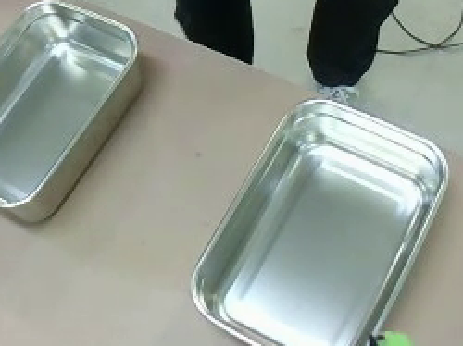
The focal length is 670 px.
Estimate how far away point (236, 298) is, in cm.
48.8
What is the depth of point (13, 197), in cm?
57.2
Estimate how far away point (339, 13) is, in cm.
119.3
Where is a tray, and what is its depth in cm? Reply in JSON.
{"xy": [302, 271], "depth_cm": 49.0}
